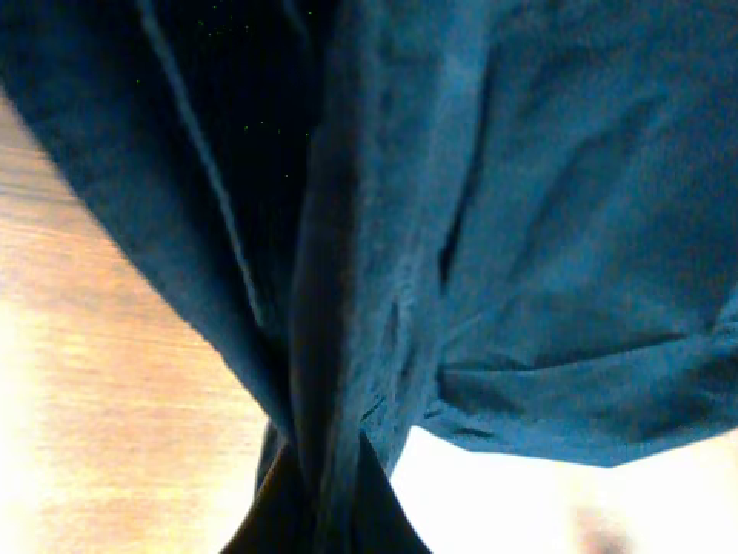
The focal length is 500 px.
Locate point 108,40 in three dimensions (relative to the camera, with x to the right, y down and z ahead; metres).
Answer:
(-0.111, -0.100, 0.203)

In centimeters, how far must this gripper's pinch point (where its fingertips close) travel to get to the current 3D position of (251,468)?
24.6

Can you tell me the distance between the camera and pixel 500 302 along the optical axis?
31.5 cm

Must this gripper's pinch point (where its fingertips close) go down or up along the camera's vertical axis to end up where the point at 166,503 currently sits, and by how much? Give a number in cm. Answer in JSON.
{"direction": "down", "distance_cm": 11.0}

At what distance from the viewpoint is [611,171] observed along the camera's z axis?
0.30 metres

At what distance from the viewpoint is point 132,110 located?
0.706 ft

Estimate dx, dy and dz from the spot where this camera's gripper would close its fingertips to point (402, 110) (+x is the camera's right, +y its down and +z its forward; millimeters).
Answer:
(24, -114, 146)

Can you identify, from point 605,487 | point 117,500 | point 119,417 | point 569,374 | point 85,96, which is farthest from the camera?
point 605,487

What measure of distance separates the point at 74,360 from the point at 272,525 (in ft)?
0.79

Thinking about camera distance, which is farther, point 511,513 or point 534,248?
point 511,513

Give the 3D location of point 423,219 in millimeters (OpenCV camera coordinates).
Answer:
(29, -31, 271)

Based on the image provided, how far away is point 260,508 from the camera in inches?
2.50

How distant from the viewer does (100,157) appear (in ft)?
0.72

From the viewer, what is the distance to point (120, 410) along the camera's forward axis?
271 millimetres

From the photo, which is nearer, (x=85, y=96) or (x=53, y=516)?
(x=85, y=96)

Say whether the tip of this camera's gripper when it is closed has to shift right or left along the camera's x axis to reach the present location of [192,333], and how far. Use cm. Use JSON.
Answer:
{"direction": "left", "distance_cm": 8.8}

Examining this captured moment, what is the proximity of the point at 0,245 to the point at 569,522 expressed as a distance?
0.46 meters

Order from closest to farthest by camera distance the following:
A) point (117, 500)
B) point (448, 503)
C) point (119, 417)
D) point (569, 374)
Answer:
point (119, 417) < point (117, 500) < point (569, 374) < point (448, 503)

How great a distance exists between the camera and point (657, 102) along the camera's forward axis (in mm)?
292

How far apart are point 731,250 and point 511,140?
184 millimetres

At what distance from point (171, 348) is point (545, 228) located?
225mm

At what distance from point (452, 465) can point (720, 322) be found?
0.688 feet

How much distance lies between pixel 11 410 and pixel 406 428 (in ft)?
0.75

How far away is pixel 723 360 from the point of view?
371 millimetres

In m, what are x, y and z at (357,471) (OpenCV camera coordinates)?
(-0.002, 0.029, 0.074)

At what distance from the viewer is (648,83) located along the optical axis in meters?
0.28

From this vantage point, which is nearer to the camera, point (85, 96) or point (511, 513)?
point (85, 96)
